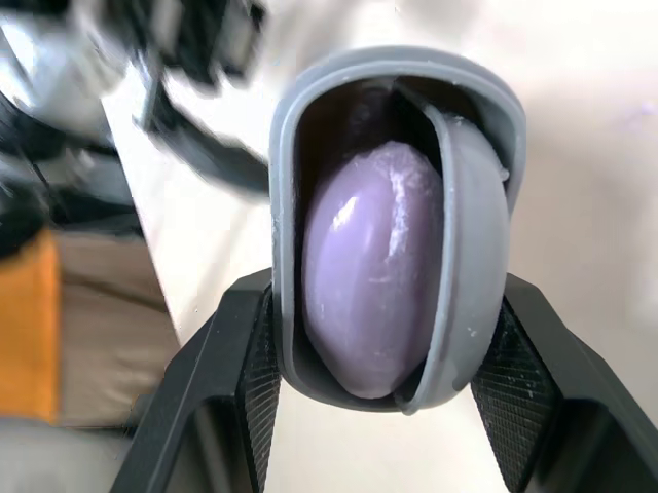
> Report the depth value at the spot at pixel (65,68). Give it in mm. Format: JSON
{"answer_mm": 180}
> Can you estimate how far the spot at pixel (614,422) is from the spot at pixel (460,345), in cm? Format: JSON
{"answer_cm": 2.2}
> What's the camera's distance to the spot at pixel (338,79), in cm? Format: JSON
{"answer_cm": 5.7}
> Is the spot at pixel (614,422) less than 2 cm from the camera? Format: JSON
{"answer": false}
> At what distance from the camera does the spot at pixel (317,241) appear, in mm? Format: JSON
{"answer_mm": 62}
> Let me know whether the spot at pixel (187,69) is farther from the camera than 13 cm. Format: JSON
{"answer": true}
